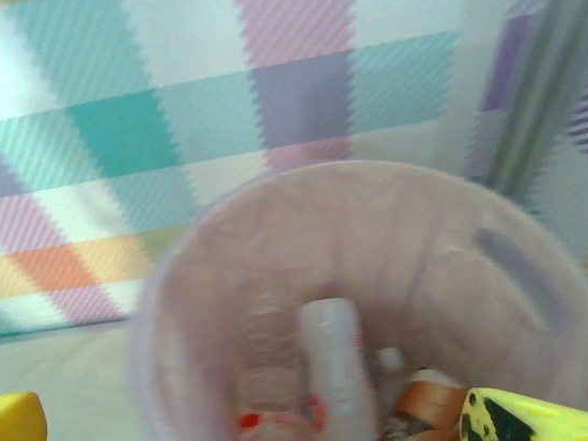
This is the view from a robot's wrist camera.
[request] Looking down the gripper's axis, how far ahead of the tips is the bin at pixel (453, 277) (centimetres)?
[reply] Approx. 23.8 centimetres.
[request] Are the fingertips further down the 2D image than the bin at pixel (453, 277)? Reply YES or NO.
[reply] YES.
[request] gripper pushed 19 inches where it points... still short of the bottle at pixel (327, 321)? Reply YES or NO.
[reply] NO.
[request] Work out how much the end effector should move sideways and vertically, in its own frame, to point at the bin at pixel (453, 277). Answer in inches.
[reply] Right by 6.7 inches; down by 3.9 inches.
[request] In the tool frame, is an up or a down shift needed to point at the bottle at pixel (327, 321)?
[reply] Down.
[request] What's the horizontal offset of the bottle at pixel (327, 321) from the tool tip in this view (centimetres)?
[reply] Right by 7.1 centimetres.
